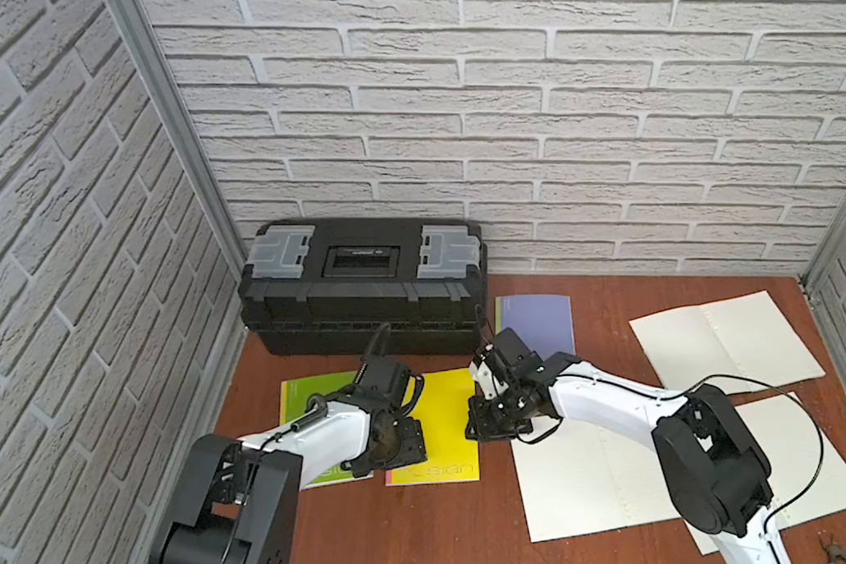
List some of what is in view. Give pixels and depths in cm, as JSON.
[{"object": "black plastic toolbox", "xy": [317, 286], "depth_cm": 97.1}]
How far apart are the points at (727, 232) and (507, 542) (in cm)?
74.6
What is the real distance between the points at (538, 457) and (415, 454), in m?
0.216
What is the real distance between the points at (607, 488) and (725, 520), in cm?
36.6
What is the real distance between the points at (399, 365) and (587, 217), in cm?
54.3
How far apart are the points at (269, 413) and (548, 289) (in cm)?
57.8
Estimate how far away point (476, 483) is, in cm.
95.1
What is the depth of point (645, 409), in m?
0.629
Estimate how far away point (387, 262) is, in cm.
99.8
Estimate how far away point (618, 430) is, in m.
0.672
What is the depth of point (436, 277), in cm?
99.1
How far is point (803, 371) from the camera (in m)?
1.086
